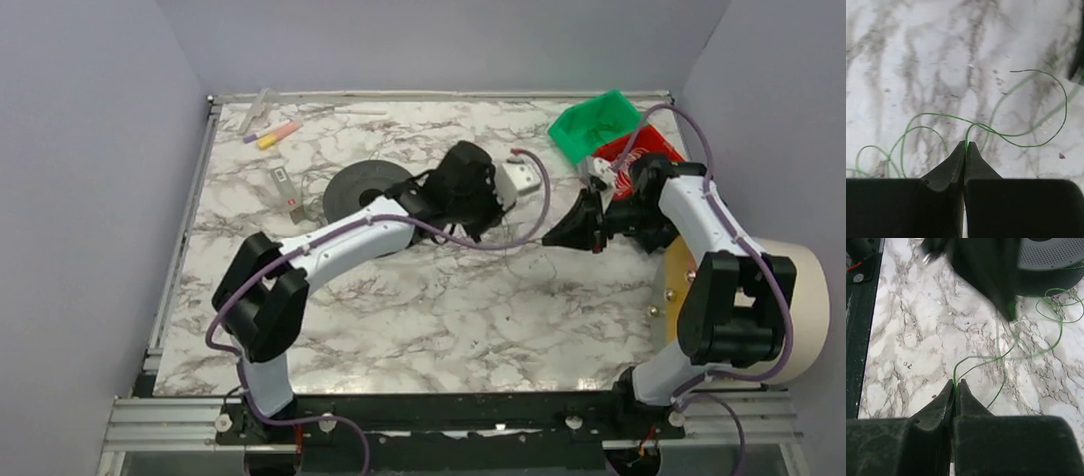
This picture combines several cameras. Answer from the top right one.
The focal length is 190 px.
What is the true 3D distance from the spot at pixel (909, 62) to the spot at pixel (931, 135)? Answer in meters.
0.117 meters

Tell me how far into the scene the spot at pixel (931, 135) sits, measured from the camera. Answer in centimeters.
29.3 centimeters

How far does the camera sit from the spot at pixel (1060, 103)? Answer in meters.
0.273 meters

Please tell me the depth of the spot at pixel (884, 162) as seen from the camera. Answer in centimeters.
30.0 centimeters

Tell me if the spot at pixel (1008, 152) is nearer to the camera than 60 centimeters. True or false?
true

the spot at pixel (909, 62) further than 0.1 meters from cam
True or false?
true

